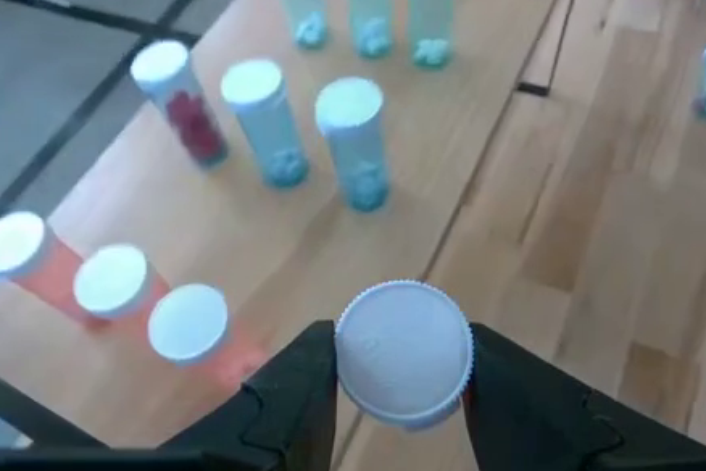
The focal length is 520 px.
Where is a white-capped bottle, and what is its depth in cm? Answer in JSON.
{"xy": [253, 92], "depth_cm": 21.0}
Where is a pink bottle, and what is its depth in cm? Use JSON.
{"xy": [24, 255], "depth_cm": 18.6}
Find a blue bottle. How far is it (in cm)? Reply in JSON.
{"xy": [350, 99], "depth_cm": 20.1}
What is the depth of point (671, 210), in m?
0.39
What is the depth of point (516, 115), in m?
0.45
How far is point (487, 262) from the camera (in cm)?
38.7
